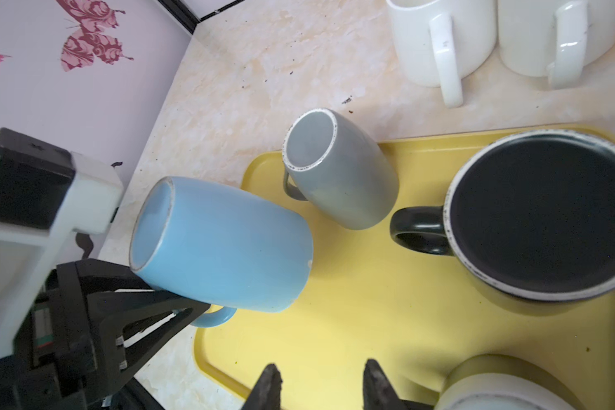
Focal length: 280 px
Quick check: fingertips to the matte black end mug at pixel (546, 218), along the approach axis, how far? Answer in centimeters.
Close to 5.5 cm.
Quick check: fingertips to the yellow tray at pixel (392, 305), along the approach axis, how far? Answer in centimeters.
Close to 12.8 cm.
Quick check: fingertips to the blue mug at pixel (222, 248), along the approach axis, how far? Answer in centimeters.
Close to 7.7 cm.
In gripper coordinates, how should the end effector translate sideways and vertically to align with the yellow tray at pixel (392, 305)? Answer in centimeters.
The alignment correction needed for the yellow tray at pixel (392, 305) in the gripper frame is 6.2 cm right and 8.5 cm down.
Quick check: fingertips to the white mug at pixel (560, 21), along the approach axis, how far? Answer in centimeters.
Close to 15.8 cm.
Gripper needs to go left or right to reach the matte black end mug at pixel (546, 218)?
Right.
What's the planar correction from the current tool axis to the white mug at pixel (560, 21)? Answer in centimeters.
In the tool frame, pointing the fingers straight at the white mug at pixel (560, 21) calls for a shift of 15.7 cm right and 11.6 cm up.
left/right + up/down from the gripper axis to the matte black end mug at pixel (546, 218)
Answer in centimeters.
The gripper should go 10.5 cm right and 3.1 cm up.
